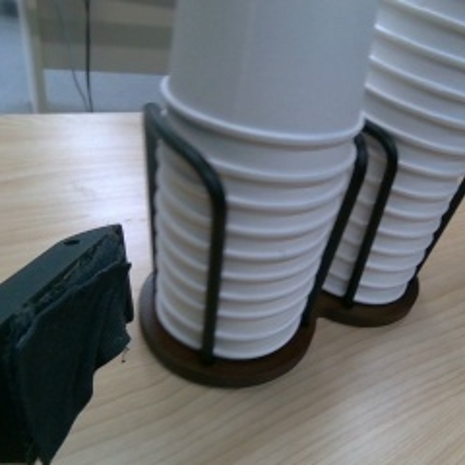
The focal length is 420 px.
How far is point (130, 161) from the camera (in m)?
0.39
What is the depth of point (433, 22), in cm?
19.1
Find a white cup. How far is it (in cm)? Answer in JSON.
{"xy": [268, 61], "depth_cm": 14.0}
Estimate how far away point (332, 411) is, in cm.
22.5
